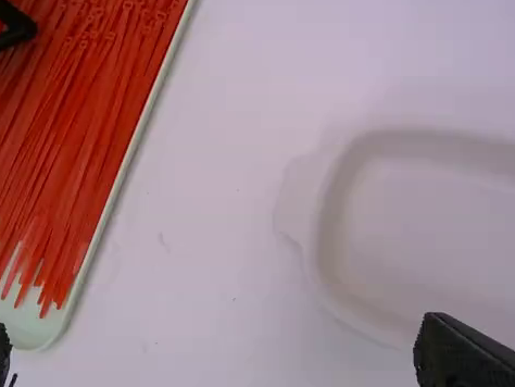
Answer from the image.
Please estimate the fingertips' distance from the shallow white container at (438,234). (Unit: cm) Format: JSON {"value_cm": 25}
